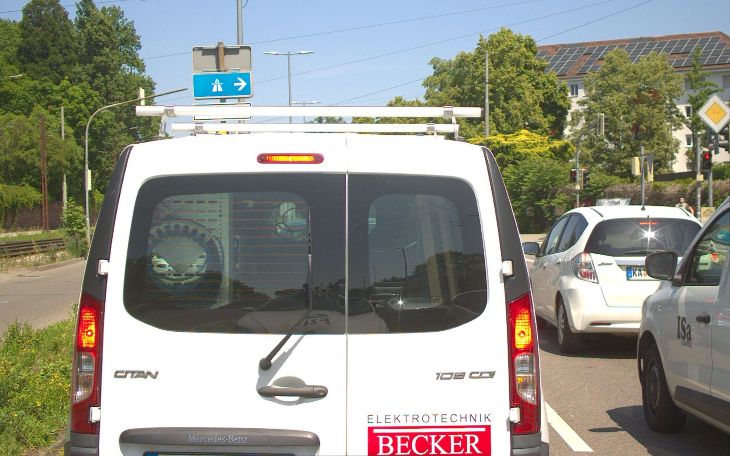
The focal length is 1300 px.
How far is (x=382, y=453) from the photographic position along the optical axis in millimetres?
4368

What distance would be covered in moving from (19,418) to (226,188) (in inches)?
142

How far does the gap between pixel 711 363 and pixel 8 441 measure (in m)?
4.02

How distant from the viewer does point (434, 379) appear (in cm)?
441

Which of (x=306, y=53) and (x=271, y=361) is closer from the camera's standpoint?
(x=271, y=361)

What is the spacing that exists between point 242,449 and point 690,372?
4.42 metres

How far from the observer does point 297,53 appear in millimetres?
60354

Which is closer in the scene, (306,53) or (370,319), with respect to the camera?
(370,319)

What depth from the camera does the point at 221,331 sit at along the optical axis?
4409 mm

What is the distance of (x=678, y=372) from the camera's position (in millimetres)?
8314

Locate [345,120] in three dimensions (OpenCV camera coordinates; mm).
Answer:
(-60, -367, 4670)

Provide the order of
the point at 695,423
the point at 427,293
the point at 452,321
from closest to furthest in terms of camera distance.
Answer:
the point at 452,321 < the point at 427,293 < the point at 695,423

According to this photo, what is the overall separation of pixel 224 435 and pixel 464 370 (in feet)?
2.75

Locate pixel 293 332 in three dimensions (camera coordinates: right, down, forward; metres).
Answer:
(-0.23, 0.36, 4.39)

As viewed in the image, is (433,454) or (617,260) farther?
(617,260)

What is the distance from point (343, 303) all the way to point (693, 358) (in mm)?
4094

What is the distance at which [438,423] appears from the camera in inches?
175

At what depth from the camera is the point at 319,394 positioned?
173 inches

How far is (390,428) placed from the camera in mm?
4414

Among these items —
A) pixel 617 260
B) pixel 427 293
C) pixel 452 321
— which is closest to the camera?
pixel 452 321

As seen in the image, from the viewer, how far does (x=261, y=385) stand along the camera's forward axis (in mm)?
4413

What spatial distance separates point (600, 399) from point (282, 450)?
6.44 meters

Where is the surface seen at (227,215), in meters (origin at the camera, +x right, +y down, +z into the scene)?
(-0.50, -0.03, 4.83)
